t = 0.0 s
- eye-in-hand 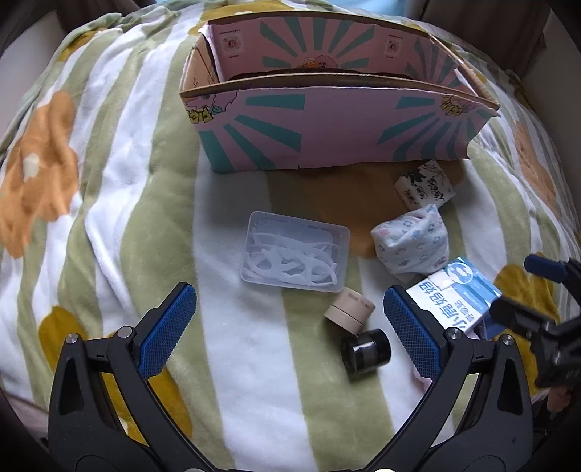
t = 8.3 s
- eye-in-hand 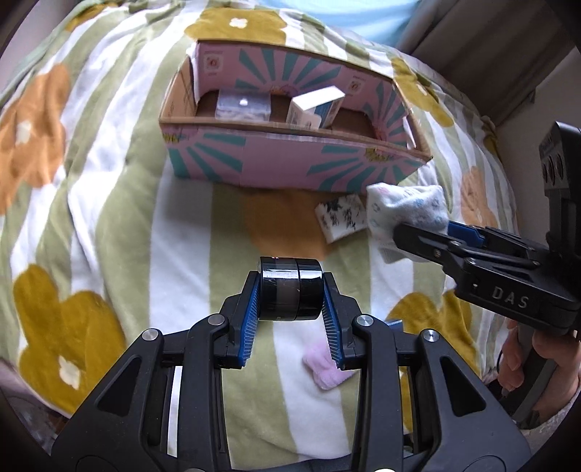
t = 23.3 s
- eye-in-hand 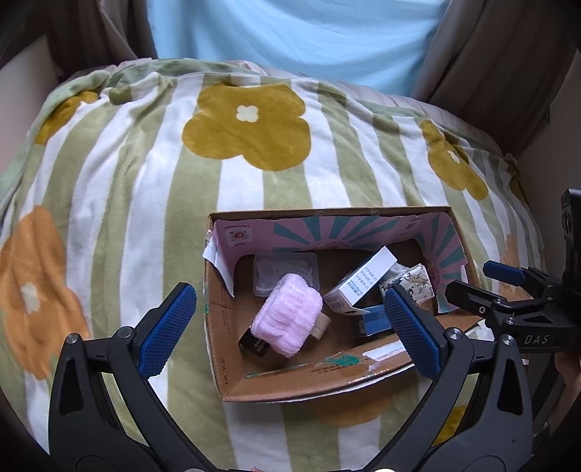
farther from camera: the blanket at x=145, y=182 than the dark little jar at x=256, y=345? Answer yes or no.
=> Yes
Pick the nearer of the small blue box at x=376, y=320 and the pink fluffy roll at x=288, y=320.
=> The pink fluffy roll
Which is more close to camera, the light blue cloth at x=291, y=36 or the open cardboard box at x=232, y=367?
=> The open cardboard box
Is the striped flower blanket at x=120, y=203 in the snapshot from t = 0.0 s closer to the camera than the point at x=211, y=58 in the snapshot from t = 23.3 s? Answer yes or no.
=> Yes
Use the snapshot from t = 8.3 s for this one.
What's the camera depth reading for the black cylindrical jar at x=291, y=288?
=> Approximately 10.0 cm
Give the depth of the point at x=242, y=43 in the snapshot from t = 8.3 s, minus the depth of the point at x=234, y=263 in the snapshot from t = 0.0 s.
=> 5.4 cm
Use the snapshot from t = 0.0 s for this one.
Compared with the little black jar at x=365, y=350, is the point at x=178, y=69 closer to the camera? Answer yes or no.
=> No
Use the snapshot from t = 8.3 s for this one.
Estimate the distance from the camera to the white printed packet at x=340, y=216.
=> Approximately 27.2 cm
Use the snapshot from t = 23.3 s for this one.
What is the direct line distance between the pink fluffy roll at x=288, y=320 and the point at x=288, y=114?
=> Approximately 38.0 cm
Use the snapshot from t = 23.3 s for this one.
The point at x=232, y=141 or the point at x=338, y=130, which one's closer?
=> The point at x=232, y=141
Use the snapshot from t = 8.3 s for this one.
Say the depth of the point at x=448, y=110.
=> Approximately 56.3 cm
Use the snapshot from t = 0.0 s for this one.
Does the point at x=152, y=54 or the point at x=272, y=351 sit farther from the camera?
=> The point at x=152, y=54
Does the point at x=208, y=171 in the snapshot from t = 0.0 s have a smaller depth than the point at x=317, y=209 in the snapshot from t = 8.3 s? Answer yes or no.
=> Yes
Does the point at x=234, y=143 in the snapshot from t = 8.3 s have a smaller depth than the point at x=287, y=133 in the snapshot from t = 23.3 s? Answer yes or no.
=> Yes
